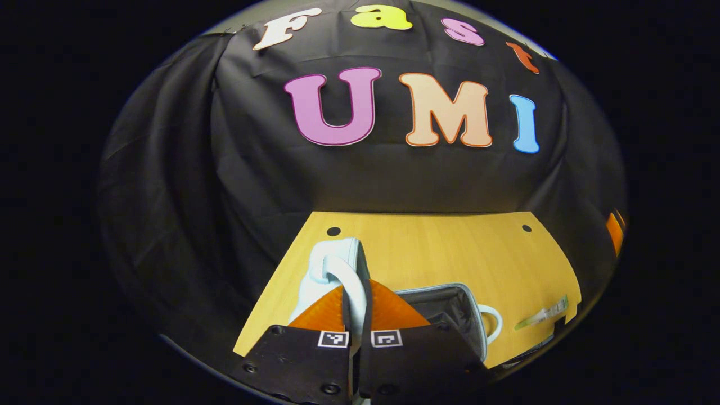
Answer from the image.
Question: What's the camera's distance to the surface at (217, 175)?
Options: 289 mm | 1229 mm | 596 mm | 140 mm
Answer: 596 mm

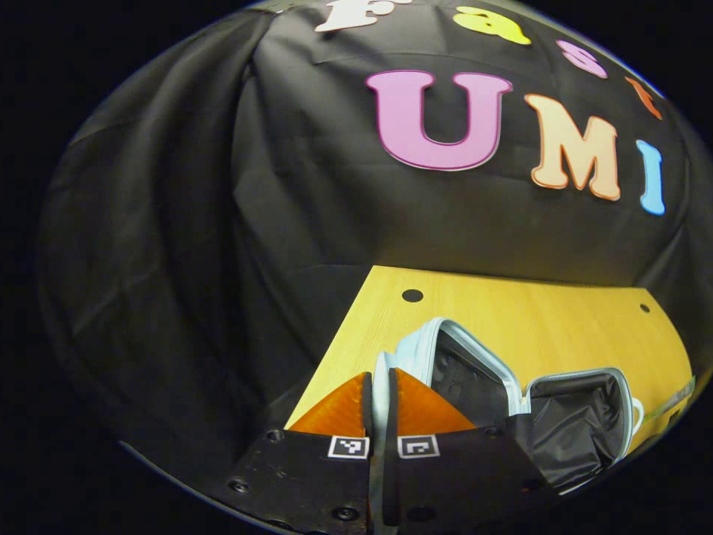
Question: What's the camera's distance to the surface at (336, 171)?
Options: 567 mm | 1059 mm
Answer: 567 mm

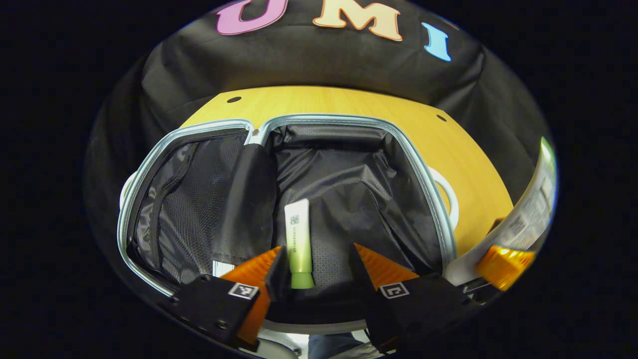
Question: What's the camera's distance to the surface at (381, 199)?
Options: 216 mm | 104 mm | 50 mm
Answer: 216 mm

